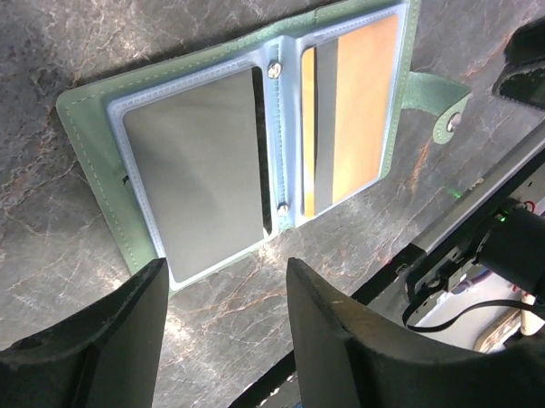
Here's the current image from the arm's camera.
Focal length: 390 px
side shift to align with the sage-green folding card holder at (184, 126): Left by 1.4 centimeters
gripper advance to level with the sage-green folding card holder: 3.1 centimeters
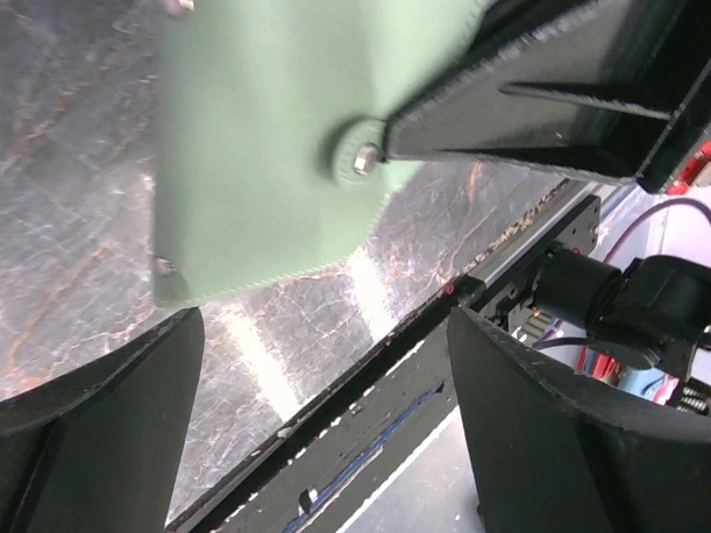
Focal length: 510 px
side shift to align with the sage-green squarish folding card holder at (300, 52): Left by 0.5 centimeters
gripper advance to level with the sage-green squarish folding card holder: 3.2 centimeters
